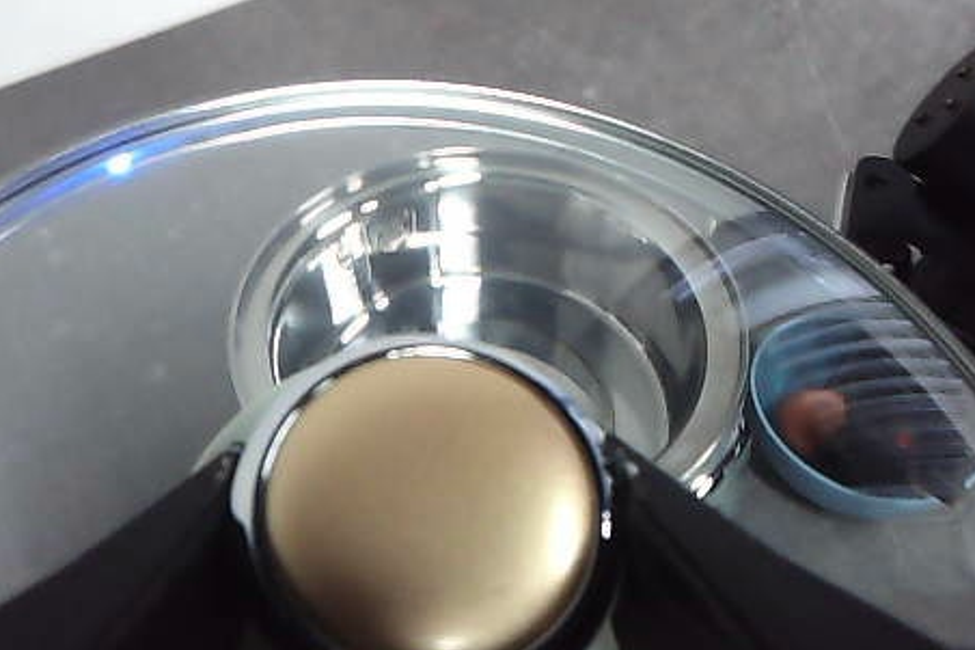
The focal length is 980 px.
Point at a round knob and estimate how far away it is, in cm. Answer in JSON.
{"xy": [432, 510], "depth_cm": 10.4}
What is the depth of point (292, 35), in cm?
85.0
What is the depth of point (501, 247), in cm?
19.7
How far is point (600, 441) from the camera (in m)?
0.113
